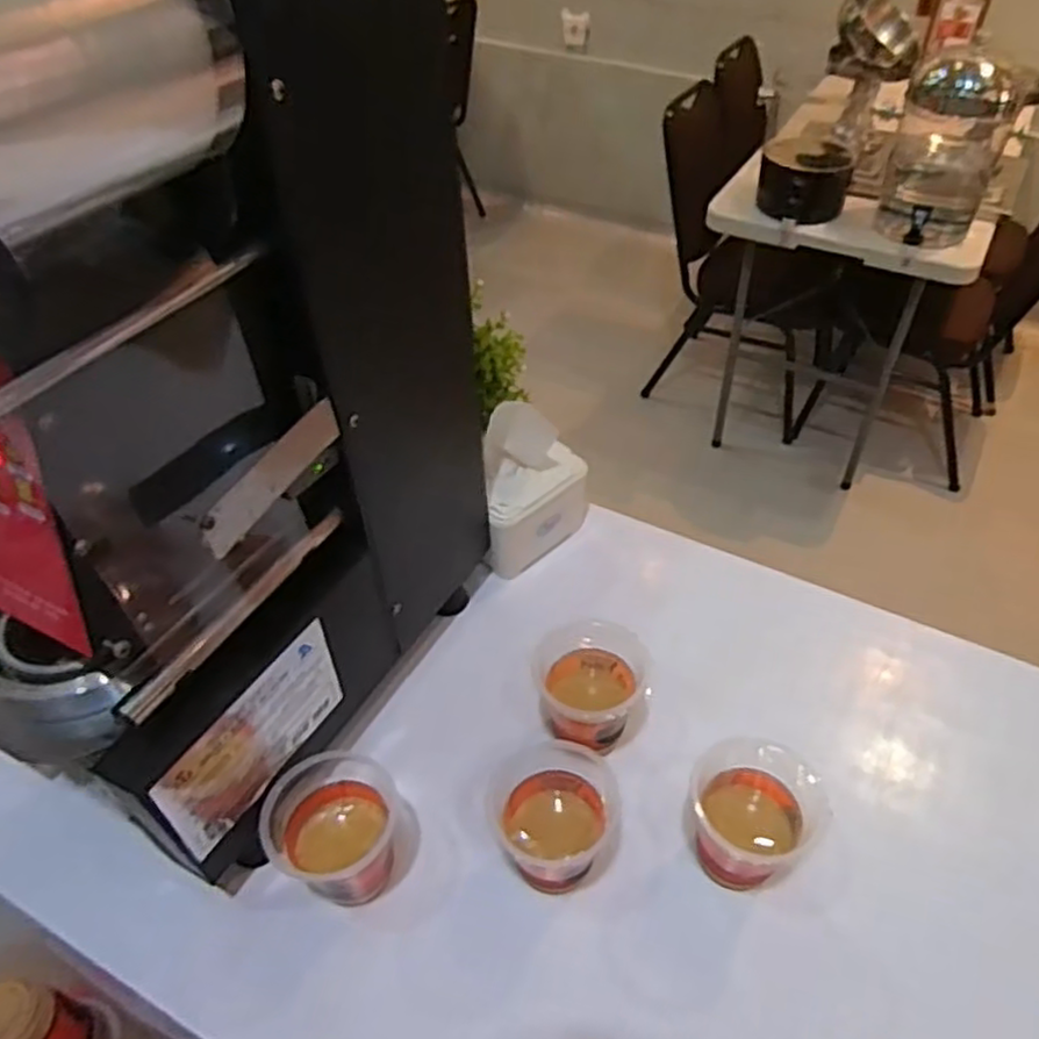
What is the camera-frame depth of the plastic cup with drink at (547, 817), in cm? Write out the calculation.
Edge pixels: (554, 741), (554, 894)
Actual size parallel to the image plane ≈ 11.5 cm
Size in the image = 894 - 741 = 153 px
Focal length ≈ 780 px
Depth = focal length · actual size / size in the image = 780 · 11.5 / 153 = 58.6 cm
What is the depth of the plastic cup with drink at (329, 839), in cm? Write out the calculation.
Edge pixels: (341, 751), (342, 906)
Actual size parallel to the image plane ≈ 11.4 cm
Size in the image = √((342 - 341)² + (906 - 751)²) = 155 px
Depth = focal length · actual size / size in the image = 780 · 11.4 / 155 = 57.4 cm
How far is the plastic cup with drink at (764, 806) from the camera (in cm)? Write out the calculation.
Edge pixels: (748, 739), (748, 891)
Actual size parallel to the image plane ≈ 11.3 cm
Size in the image = 891 - 739 = 152 px
Depth = focal length · actual size / size in the image = 780 · 11.3 / 152 = 58.0 cm
